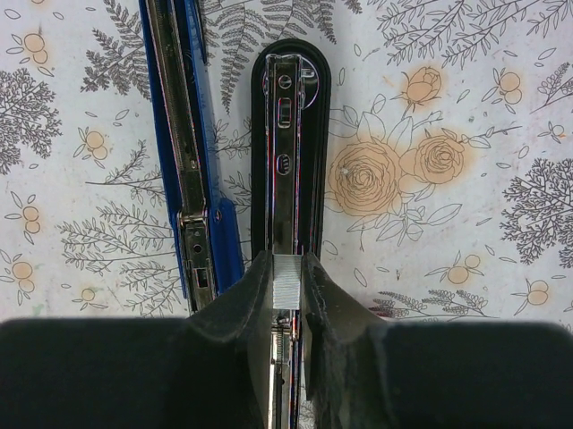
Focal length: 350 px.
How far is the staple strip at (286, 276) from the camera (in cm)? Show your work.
True span: about 2.6 cm
Endpoints: (285, 310), (287, 255)
Span in pixels = sqrt((287 - 285)^2 + (310 - 255)^2) = 55 px
Depth = focal length * true span / span in pixels = 350 * 2.6 / 55 = 16.5 cm
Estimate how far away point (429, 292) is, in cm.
20.1
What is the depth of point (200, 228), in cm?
17.4
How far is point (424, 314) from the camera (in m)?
0.204
